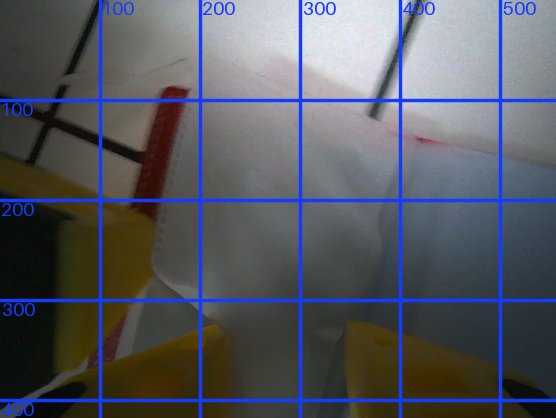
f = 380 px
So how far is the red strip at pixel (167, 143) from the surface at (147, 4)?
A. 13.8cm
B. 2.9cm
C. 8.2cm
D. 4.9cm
D

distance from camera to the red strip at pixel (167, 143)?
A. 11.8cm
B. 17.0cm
A

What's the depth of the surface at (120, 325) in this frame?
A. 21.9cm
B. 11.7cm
B

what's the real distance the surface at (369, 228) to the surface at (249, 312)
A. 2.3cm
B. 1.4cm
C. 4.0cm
C

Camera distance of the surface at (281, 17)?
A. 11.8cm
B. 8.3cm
A

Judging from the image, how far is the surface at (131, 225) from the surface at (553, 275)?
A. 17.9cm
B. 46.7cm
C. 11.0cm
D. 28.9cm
C

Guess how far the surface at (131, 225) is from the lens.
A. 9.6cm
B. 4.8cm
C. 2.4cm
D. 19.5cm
A

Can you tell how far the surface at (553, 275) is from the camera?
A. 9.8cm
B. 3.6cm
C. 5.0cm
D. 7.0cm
A

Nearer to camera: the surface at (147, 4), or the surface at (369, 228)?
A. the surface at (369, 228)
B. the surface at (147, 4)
A

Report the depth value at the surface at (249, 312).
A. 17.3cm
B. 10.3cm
B

